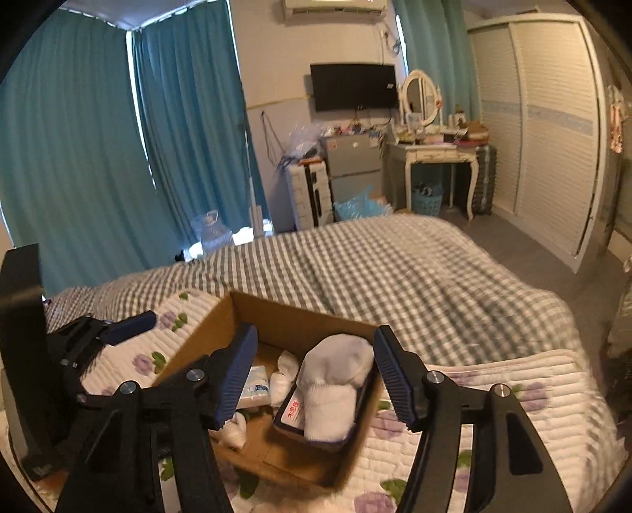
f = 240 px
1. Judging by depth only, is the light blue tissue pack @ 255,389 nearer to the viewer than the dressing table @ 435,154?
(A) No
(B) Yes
(B)
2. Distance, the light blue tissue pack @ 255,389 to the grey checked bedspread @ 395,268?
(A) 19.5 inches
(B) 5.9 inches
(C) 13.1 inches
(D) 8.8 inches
(C)
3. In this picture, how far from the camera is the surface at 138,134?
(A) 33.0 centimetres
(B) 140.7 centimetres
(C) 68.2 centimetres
(B)
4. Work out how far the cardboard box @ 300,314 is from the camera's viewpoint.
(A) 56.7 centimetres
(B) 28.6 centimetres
(B)
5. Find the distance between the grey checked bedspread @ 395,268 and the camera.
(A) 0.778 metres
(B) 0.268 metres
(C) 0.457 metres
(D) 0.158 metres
(C)
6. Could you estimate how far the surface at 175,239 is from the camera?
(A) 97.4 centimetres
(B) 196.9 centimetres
(B)
